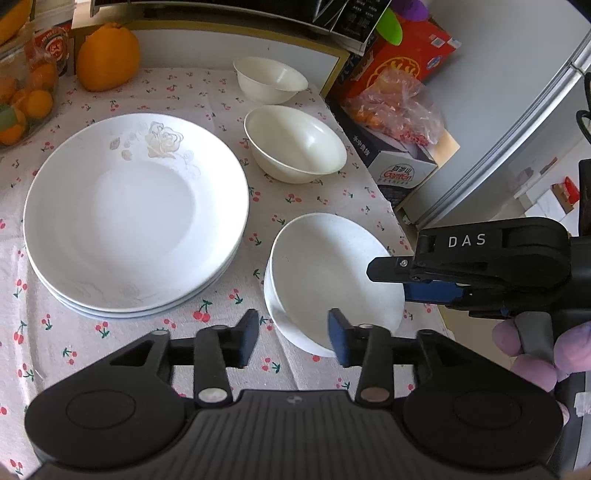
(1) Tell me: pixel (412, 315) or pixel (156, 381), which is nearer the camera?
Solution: Pixel (156, 381).
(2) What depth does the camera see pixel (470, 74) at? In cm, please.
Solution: 51.2 cm.
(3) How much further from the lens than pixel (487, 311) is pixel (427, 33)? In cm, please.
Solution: 26.3 cm.
